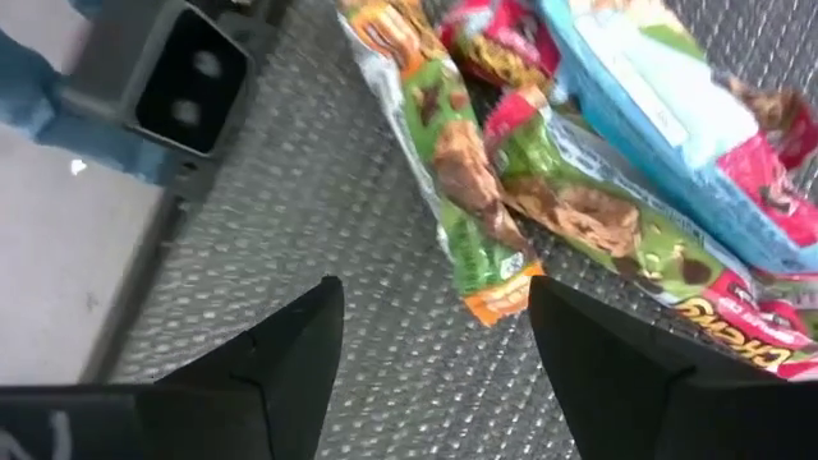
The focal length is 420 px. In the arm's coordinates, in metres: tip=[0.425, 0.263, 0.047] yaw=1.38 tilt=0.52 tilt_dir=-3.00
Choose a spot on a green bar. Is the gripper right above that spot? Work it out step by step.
Green bar: pixel (501, 297)
Going straight down, the gripper lands at: (452, 294)
Error right in the picture ~ 0.015 m
Error up in the picture ~ -0.001 m
Picture right, in the arm's axes = (cos(yaw), sin(yaw)) = (cos(1.38), sin(1.38)) = (0.190, 0.982)
Picture up, in the arm's axes = (-sin(yaw), cos(yaw)) = (-0.982, 0.190)
Move = error right * picture right + error up * picture up = 0.015 * (0.190, 0.982) + (-0.001) * (-0.982, 0.190) = (0.004, 0.015) m
Goal = tip + move = (0.425, 0.263) + (0.004, 0.015) = (0.429, 0.278) m
Distance to move = sqrt(0.004**2 + 0.015**2) = 0.016 m
Lined up (within 0.02 m)? 0.016 < 0.02, so yes
